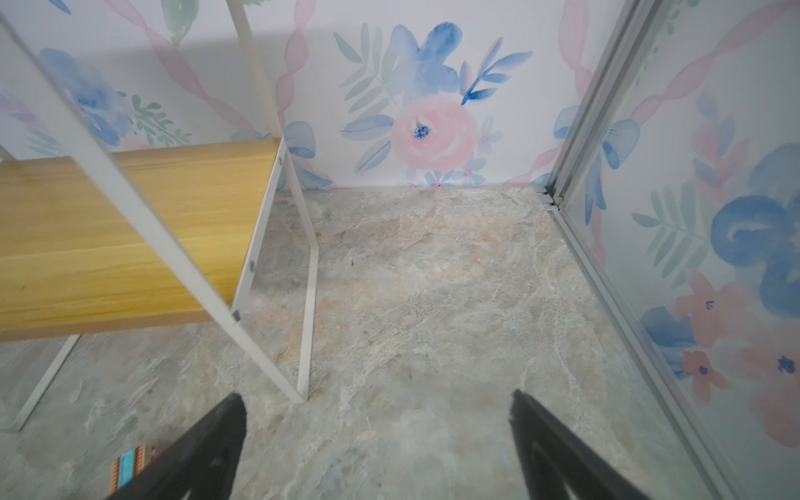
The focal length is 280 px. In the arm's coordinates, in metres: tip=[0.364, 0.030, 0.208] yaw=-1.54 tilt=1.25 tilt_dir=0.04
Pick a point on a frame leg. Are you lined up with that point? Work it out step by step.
Frame leg: pixel (304, 373)
Spot straight below the gripper: (385, 490)
Error right in the picture ≈ -0.084 m
Error up in the picture ≈ 0.094 m
Picture right, in the arm's axes = (cos(yaw), sin(yaw)) = (cos(-1.54), sin(-1.54)) = (0.031, -1.000)
Picture up, in the arm's axes = (-sin(yaw), cos(yaw)) = (1.000, 0.031)
Move = error right × picture right + error up × picture up = -0.084 × (0.031, -1.000) + 0.094 × (1.000, 0.031) = (0.091, 0.087) m
New position = tip + move = (0.364, 0.030) + (0.091, 0.087) = (0.455, 0.117) m
Distance to move = √(0.091² + 0.087²) = 0.126 m
Lined up (within 0.02 m)? 0.126 ≥ 0.02, so no
